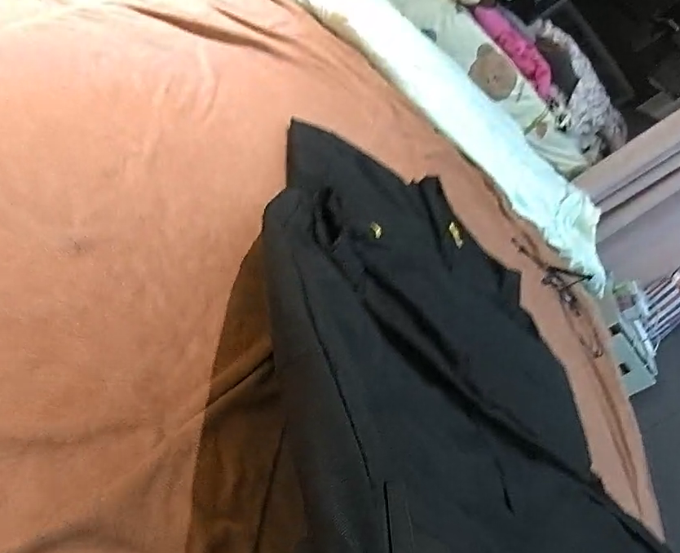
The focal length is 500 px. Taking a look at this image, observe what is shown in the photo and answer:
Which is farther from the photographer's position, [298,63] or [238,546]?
[298,63]

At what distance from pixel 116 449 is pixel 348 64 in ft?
2.709

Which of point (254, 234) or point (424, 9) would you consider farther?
point (424, 9)

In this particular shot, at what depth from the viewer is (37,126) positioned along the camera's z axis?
309 mm

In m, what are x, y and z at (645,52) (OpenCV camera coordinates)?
(1.325, -1.075, 1.798)

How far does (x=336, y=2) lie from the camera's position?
979 millimetres

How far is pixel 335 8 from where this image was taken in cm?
94.4

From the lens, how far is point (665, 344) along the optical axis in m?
1.785

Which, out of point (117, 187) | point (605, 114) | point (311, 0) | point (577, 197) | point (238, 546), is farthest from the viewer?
point (605, 114)

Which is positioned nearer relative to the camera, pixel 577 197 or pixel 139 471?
pixel 139 471

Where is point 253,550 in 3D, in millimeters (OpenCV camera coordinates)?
(-49, 146, 240)

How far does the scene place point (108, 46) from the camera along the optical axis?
0.424 meters

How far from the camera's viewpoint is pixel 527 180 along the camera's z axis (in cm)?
124.6

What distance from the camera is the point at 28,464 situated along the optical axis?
19.0cm

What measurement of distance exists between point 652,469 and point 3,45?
81.37 inches

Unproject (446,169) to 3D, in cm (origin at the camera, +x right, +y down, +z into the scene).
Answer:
(19.9, -20.9, 93.4)

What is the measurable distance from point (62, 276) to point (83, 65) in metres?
0.236

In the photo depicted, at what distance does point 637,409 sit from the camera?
1.710 meters

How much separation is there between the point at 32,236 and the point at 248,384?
167 mm

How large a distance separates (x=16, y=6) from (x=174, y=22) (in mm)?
216

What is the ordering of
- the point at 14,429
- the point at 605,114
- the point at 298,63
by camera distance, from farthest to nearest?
the point at 605,114 > the point at 298,63 > the point at 14,429

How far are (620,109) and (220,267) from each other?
2309mm

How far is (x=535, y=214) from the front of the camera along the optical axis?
3.912 feet
